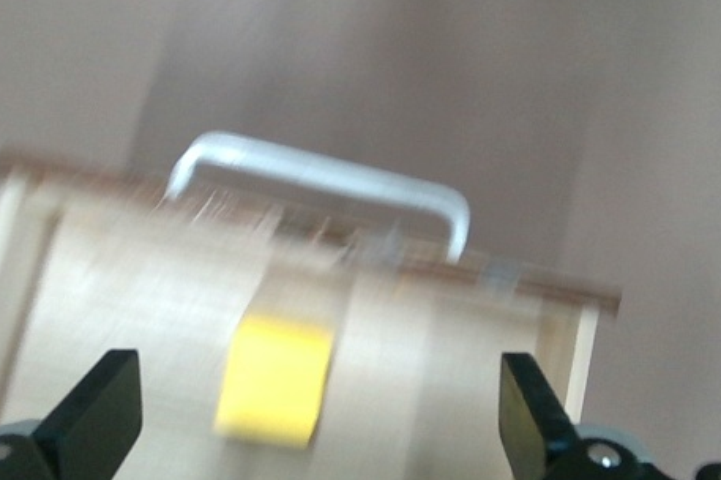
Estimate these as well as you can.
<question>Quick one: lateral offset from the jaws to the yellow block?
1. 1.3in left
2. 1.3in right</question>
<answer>1</answer>
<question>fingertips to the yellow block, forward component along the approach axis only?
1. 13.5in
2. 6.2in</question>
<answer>2</answer>
